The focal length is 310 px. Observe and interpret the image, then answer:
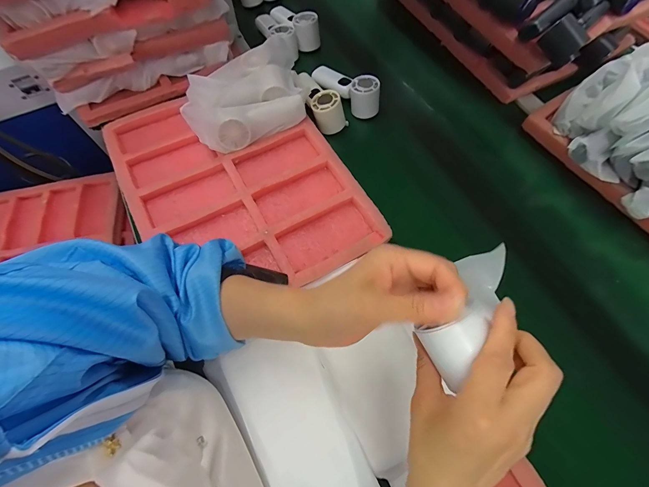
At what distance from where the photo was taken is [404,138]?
70.9 cm

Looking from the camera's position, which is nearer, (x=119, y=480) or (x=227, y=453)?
(x=119, y=480)

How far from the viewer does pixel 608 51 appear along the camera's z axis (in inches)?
23.14

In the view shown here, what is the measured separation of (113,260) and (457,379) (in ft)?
1.02

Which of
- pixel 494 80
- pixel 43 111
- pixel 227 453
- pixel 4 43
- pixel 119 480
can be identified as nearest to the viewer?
pixel 119 480

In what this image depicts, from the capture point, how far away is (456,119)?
28.10 inches

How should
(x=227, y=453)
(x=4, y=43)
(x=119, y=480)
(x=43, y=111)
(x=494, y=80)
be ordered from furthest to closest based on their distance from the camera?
(x=43, y=111) → (x=494, y=80) → (x=4, y=43) → (x=227, y=453) → (x=119, y=480)

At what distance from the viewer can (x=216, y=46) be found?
61.0 centimetres

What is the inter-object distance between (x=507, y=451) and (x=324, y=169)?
0.43 m

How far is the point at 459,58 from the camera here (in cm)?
66.8

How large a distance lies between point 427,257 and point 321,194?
0.972 feet

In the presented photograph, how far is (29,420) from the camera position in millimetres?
165

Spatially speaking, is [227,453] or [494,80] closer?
[227,453]

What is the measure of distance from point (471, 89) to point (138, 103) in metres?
0.69

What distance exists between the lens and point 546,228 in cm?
66.8

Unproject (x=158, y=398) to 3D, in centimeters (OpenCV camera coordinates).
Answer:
(-14.1, 13.2, 26.1)

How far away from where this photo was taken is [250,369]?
0.39 metres

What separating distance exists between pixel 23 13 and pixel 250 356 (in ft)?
2.01

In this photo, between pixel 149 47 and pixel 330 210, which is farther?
pixel 149 47

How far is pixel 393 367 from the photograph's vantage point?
1.168 ft

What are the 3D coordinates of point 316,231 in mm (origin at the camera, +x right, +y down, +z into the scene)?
(-13, -19, 477)

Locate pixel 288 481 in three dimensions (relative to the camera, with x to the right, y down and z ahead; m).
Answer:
(-0.040, 0.260, 0.334)

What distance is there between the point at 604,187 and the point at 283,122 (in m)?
0.55
